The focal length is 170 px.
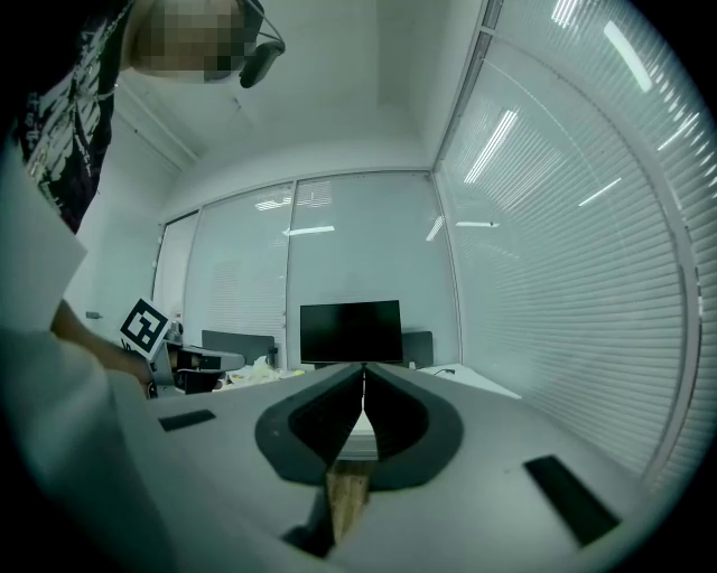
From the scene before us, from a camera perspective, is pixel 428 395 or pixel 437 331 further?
pixel 437 331

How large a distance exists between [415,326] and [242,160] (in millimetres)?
2651

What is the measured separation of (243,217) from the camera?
1.43m

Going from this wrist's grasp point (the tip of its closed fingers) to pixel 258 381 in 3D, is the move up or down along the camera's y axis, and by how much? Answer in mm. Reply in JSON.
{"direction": "down", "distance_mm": 530}

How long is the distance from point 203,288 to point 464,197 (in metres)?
2.37

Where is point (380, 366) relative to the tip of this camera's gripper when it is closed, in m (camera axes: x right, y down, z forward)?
(0.019, -0.001, -0.008)

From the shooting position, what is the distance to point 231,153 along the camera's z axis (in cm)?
163.9

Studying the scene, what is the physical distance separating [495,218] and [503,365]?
73.2 centimetres

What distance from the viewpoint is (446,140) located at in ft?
3.23

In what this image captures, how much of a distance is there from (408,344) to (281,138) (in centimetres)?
259.1

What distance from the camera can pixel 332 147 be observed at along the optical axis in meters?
1.48

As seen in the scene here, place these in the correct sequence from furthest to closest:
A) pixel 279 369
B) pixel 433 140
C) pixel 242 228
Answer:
pixel 242 228, pixel 433 140, pixel 279 369

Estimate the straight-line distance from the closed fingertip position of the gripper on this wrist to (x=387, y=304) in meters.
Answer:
0.90

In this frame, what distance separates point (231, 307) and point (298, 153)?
1.69 meters

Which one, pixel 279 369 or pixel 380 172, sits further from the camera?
pixel 380 172

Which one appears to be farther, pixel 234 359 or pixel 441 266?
pixel 441 266

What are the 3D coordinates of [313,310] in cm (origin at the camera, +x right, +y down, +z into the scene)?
(-30.2, 17.5, 103.1)

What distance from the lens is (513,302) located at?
1.994 feet

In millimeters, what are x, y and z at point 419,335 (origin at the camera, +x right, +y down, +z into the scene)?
(390, 351, 1068)

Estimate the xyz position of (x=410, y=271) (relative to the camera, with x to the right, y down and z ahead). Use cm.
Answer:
(36.0, -8.3, 120.0)

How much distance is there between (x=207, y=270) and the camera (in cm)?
135.7

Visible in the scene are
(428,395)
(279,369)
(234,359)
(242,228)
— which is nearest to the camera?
(428,395)

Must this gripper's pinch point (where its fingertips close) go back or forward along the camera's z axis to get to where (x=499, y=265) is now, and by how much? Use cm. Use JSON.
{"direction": "forward", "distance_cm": 59.5}

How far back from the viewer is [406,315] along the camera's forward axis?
45.12 inches

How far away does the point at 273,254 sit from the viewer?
130.9 cm

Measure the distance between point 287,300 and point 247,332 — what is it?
462 mm

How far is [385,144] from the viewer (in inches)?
57.06
